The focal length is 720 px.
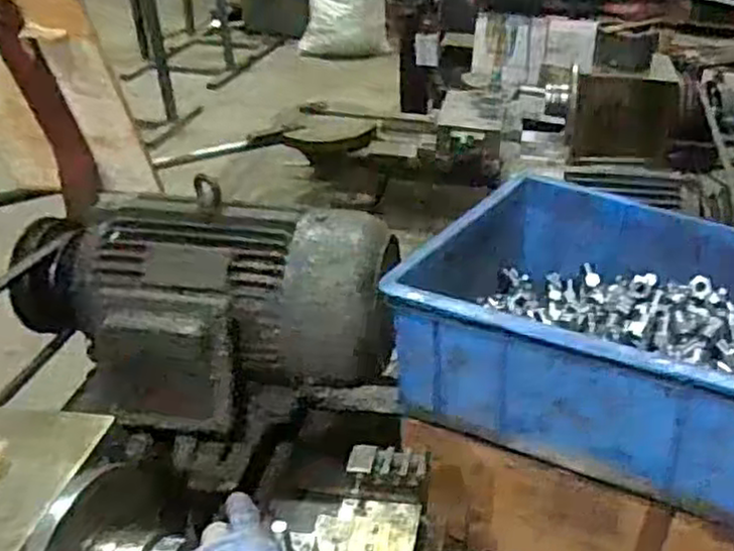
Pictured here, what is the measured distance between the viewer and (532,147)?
1.357 m

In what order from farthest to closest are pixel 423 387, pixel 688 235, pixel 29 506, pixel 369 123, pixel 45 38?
pixel 369 123, pixel 45 38, pixel 688 235, pixel 423 387, pixel 29 506

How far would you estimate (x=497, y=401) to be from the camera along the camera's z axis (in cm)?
63.9

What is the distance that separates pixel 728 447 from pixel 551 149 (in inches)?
35.73

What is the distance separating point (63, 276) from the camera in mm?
856

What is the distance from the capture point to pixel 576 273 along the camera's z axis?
83.1 cm

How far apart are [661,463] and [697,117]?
2.891 ft

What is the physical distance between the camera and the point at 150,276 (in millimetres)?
763

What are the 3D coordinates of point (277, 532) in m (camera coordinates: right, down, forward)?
(-0.052, 0.159, 0.463)

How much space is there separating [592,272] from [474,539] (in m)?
0.320

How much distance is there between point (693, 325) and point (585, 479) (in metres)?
0.182

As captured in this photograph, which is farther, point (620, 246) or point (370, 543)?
point (620, 246)

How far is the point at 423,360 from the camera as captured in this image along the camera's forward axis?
662 mm

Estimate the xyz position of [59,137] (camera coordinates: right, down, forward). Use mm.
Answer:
(-369, -170, 1019)

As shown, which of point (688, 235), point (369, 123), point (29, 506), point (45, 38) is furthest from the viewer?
point (369, 123)

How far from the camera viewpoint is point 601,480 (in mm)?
620

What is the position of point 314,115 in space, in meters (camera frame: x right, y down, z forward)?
(-0.090, -0.304, 1.449)

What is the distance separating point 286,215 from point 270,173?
0.879m

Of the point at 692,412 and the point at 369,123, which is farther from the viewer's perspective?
the point at 369,123

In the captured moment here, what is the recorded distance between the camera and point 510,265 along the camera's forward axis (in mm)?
849

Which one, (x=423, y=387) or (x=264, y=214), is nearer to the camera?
(x=423, y=387)

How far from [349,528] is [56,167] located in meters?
0.692

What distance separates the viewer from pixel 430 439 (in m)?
0.705
